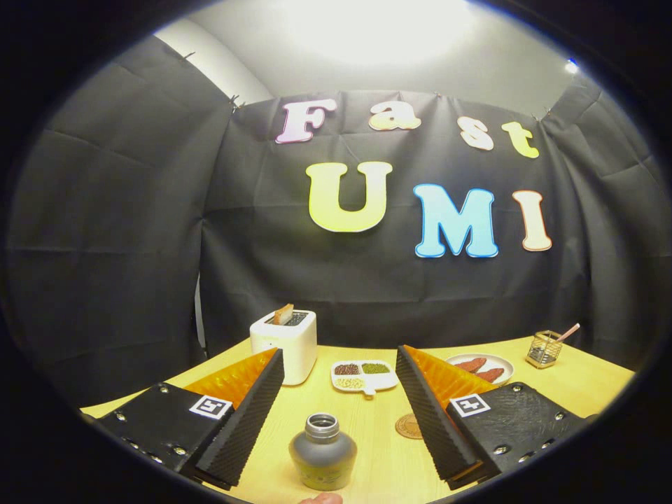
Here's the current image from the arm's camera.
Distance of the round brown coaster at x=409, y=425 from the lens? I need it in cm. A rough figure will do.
approximately 26cm
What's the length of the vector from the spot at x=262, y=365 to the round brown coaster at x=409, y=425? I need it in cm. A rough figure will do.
approximately 34cm
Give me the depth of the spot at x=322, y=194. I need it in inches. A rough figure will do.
approximately 31in
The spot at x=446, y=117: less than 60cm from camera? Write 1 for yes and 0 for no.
0
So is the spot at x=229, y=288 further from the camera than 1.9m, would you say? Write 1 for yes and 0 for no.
0
